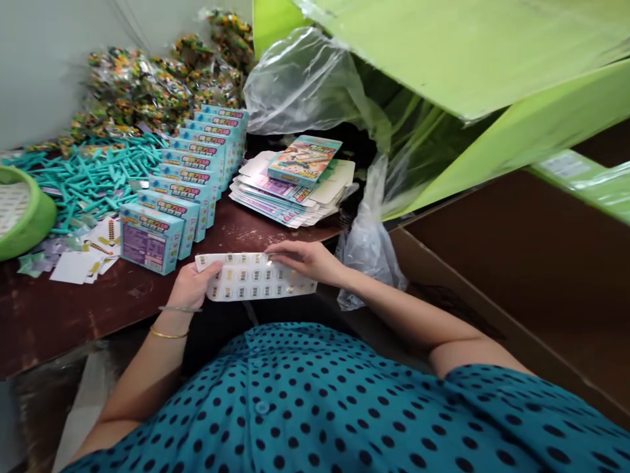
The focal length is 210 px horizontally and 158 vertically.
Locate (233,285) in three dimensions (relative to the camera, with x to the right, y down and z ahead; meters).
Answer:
(-0.134, 0.108, 0.320)

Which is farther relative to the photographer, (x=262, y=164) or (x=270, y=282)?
(x=262, y=164)

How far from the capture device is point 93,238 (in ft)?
1.295

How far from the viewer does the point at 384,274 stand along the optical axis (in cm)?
54.4

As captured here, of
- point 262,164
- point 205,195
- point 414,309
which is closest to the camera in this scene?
point 414,309

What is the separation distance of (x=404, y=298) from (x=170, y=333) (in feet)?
1.180

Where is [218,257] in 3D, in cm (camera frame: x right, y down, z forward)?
(-16.0, 4.6, 31.5)

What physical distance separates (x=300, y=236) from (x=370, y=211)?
174 millimetres

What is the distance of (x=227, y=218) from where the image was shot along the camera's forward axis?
518 millimetres

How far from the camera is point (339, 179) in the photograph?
1.940 feet

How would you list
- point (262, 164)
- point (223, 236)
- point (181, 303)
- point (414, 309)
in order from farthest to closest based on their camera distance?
point (262, 164) → point (223, 236) → point (414, 309) → point (181, 303)

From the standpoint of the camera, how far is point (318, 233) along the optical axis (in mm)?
553

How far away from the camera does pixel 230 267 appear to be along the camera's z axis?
32.2 centimetres

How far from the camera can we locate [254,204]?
1.724 ft

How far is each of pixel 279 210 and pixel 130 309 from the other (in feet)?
1.531

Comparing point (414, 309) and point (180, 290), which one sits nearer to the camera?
point (180, 290)

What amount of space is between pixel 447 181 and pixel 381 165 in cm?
21.4

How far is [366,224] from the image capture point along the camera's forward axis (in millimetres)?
515

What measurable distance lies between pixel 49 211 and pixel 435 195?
86.7 cm

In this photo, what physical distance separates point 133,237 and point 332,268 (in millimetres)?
416

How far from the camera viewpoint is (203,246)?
474 millimetres

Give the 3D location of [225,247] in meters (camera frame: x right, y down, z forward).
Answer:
(-0.224, 0.035, 0.483)

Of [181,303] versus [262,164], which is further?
[262,164]
